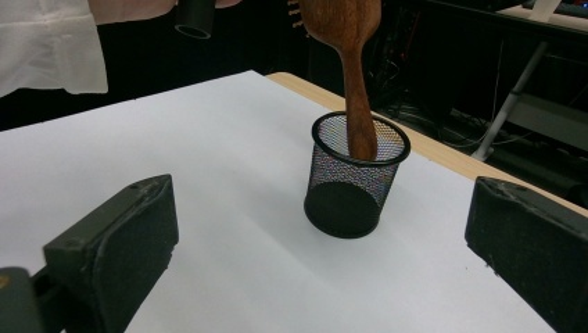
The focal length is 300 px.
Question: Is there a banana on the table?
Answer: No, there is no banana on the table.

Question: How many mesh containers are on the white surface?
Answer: There is one mesh container.

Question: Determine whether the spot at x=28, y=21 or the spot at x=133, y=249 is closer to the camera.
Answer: spot at x=133, y=249

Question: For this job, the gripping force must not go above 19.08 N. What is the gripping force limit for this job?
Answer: 19.08 N

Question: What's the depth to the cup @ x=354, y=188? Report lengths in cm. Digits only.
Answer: 26.1

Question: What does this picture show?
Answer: A wooden brush stands handle-down in a black mesh cup on a white surface, with dark gripper jaws on either side and part of a person at the top left.

